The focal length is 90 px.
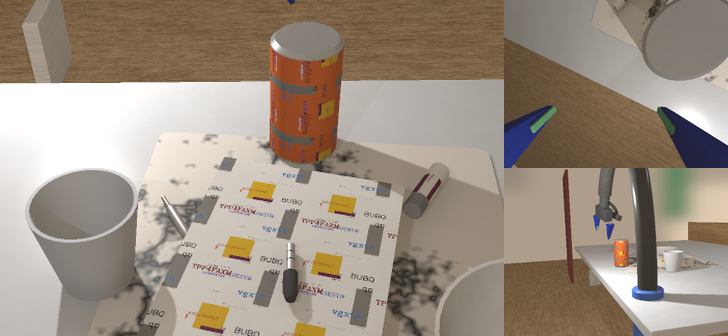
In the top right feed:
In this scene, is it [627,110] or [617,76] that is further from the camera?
[627,110]

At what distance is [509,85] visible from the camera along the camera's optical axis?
69.71 inches

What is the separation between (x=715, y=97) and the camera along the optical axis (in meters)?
0.171

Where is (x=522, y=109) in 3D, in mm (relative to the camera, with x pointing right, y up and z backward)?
(-1887, -513, -1816)

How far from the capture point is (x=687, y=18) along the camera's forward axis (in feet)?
0.222

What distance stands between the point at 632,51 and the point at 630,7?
8.5cm

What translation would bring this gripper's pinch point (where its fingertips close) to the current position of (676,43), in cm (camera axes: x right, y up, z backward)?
(5.9, 5.7, 1.3)

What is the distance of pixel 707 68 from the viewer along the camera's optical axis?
0.230 ft

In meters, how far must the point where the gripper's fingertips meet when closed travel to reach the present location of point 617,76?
0.151

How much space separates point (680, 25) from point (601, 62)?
0.188 m

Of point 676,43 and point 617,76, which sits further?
point 617,76

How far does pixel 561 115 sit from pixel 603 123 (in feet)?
2.440

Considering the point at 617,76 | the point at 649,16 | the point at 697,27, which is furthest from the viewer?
the point at 617,76

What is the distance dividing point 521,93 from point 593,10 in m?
2.299

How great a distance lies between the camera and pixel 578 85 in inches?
45.53

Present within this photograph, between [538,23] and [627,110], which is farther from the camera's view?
[627,110]

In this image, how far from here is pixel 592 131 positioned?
4.167 feet

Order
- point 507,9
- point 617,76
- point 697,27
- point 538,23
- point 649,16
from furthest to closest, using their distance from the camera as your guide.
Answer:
1. point 507,9
2. point 538,23
3. point 617,76
4. point 649,16
5. point 697,27

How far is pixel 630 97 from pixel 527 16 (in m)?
0.414

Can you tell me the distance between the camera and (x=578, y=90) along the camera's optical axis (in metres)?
1.175

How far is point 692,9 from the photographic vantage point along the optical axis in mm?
65

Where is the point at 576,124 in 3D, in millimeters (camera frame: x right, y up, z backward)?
(-585, -601, -1346)

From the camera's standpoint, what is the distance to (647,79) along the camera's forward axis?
206 mm

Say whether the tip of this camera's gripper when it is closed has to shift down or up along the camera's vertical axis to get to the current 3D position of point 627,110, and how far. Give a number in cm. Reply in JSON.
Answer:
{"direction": "down", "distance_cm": 26.9}

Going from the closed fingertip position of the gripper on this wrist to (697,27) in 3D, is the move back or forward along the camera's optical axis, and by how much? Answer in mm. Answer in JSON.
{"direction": "back", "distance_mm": 20}

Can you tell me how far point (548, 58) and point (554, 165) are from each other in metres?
2.648

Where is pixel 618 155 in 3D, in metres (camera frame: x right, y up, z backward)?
(0.040, -0.952, -1.200)
